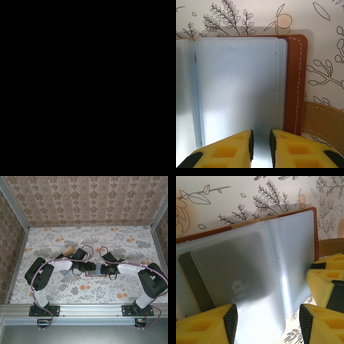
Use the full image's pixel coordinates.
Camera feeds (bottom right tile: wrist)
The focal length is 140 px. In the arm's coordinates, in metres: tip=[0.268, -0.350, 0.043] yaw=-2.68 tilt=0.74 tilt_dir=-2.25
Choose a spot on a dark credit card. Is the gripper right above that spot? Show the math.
Dark credit card: pixel (193, 277)
Spot straight below the gripper: (254, 301)
Offset right in the image ~ -0.039 m
Offset up in the image ~ 0.027 m
Image right, in the arm's axes = (cos(yaw), sin(yaw)) = (cos(-2.68), sin(-2.68)) = (-0.895, -0.445)
Image up, in the arm's axes = (-sin(yaw), cos(yaw)) = (0.445, -0.895)
Move = offset right * image right + offset up * image up = -0.039 * (-0.895, -0.445) + 0.027 * (0.445, -0.895) = (0.047, -0.007) m
New position = tip + move = (0.268, -0.350) + (0.047, -0.007) = (0.315, -0.357) m
Distance to move = sqrt(0.047**2 + (-0.007)**2) = 0.048 m
Lined up (within 0.02 m)? 0.048 >= 0.02, so no
